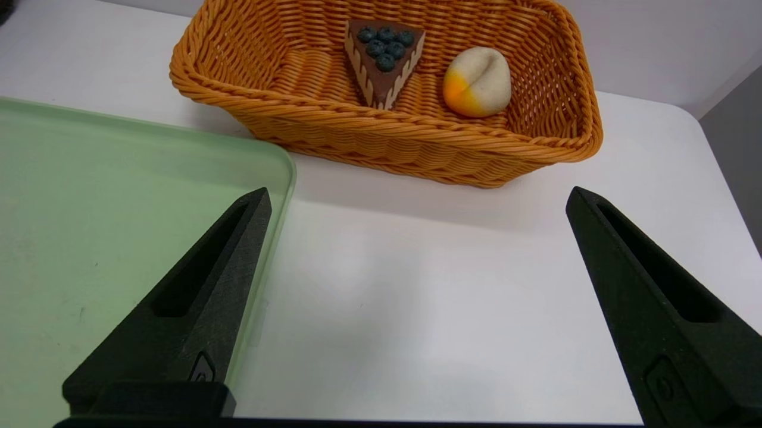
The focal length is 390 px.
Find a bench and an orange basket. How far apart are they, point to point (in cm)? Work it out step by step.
Bench: at (381, 297), depth ≈ 27.4 cm
Orange basket: at (417, 131), depth ≈ 24.6 cm
Offset across the image ≈ 11.4 cm
Depth offset = 27.4 - 24.6 = 2.8 cm
Straight-line distance = sqrt(offset across the image^2 + depth offset^2) = sqrt(11.4^2 + 2.8^2) = 11.7 cm
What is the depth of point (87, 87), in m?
0.343
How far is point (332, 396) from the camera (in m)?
0.237
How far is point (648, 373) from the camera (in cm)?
7.7
